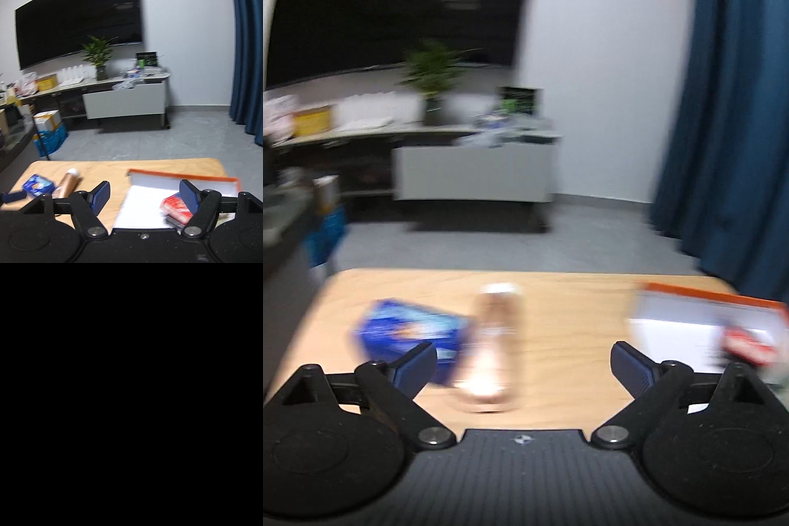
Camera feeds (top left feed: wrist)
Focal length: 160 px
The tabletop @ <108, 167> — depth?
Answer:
426 millimetres.
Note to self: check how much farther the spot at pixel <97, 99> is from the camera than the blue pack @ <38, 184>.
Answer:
879 millimetres.
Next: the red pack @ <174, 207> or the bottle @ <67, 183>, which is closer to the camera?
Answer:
The red pack.
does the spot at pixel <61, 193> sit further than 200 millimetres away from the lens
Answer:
Yep.
